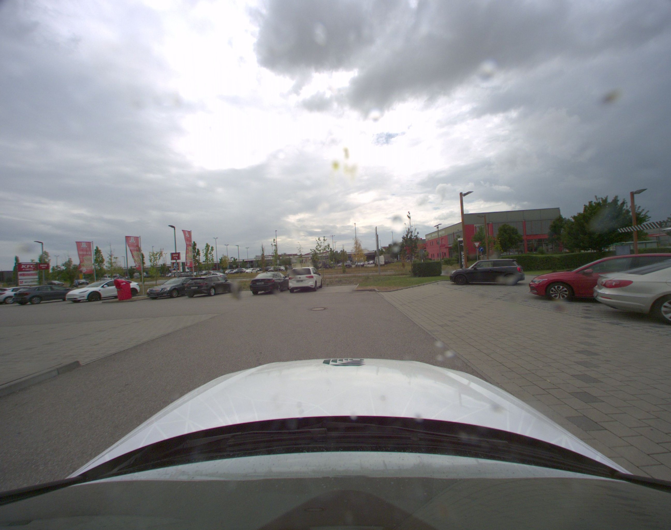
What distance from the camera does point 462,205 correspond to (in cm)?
1736

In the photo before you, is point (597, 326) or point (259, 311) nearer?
point (597, 326)

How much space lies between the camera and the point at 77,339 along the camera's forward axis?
6019 millimetres

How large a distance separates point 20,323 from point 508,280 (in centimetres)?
2183

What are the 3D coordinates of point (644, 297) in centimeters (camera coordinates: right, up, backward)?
(649, -72, -536)

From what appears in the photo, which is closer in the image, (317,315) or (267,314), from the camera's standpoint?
(317,315)

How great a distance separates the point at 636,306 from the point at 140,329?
39.3 feet

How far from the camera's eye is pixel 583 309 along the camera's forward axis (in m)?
6.86

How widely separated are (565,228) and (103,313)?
37.7 m

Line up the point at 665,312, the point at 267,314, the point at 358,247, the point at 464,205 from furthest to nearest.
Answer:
1. the point at 358,247
2. the point at 464,205
3. the point at 267,314
4. the point at 665,312

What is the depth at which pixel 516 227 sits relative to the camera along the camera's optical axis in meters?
52.0

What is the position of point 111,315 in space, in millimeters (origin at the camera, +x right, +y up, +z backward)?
(-9556, -2138, -10487)

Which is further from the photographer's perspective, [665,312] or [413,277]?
[413,277]

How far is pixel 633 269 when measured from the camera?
5.62 metres

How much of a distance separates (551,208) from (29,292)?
87336mm

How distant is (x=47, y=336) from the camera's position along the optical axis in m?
6.62

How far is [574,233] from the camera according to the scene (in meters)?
25.1

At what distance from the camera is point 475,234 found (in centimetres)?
5451

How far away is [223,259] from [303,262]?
1917cm

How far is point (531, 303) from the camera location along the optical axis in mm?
8074

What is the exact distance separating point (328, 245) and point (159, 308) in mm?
14715

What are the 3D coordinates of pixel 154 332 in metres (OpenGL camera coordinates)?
(-4.67, -1.71, -6.31)

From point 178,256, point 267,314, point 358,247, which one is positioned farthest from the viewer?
point 358,247
